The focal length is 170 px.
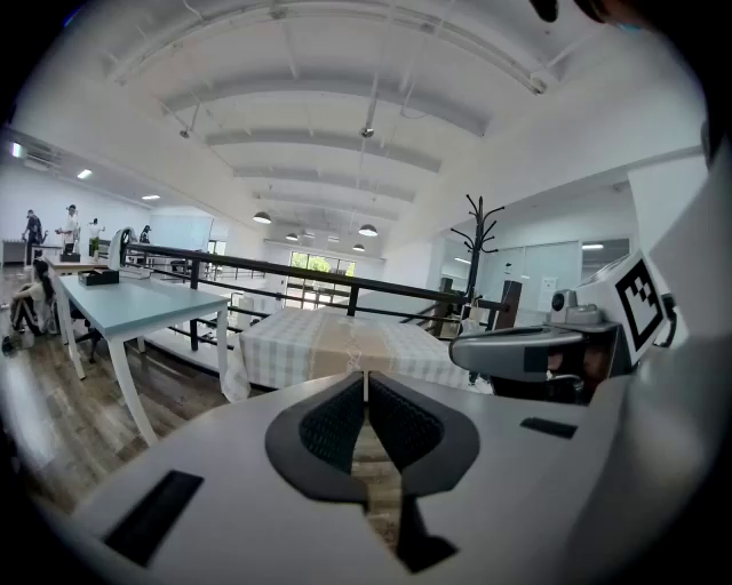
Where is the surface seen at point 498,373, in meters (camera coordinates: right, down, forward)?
(0.092, 0.057, 0.097)

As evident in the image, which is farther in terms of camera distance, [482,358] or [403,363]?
[403,363]

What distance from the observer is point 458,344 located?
124mm

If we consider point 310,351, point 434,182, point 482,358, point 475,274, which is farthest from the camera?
point 434,182

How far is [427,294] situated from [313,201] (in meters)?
4.926

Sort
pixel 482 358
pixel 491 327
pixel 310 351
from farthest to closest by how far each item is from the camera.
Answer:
pixel 491 327 > pixel 310 351 > pixel 482 358

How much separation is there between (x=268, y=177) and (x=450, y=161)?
14.241 feet

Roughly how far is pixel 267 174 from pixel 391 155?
10.500 feet

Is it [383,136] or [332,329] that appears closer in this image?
[332,329]

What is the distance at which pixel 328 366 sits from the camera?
0.624m

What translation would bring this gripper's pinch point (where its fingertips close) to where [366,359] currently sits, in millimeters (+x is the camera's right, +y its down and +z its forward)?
(-7, 209, 526)

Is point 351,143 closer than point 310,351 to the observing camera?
No

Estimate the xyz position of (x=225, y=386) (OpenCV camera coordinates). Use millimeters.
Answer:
(-549, 376, 515)

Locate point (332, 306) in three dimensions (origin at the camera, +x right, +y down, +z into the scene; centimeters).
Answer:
(-25.1, 11.6, 125.8)

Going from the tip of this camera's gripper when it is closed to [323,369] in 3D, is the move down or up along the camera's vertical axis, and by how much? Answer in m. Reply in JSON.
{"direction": "down", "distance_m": 0.250}

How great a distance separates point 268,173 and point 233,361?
4.992 metres

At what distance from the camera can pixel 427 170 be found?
125.33 inches

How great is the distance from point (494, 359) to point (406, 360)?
1.992 feet

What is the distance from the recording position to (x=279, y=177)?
144.72 inches

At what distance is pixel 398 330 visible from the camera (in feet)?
3.357

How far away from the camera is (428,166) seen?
304.6 centimetres

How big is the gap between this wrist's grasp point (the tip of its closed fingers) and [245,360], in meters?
0.730

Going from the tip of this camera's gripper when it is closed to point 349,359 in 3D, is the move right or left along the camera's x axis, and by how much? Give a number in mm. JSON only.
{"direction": "left", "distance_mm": 72}

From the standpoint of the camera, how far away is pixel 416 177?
3488 mm

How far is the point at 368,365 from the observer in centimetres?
63.9

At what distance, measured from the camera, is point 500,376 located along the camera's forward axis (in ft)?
0.314

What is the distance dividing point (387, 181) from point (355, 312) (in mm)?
3866
